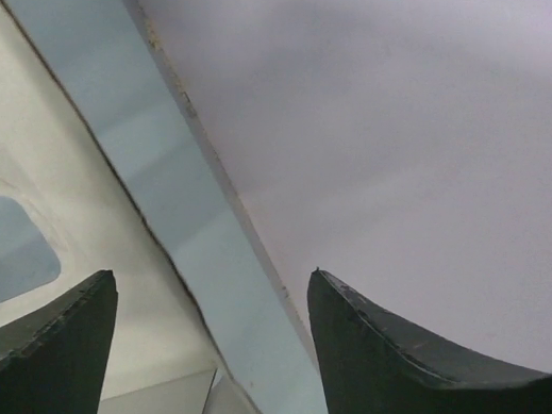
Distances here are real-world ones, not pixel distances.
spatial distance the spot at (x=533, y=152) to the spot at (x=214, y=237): 31.4 cm
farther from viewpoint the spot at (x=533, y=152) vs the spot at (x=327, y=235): the spot at (x=327, y=235)
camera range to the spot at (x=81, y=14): 42.2 cm
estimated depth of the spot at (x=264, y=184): 52.7 cm
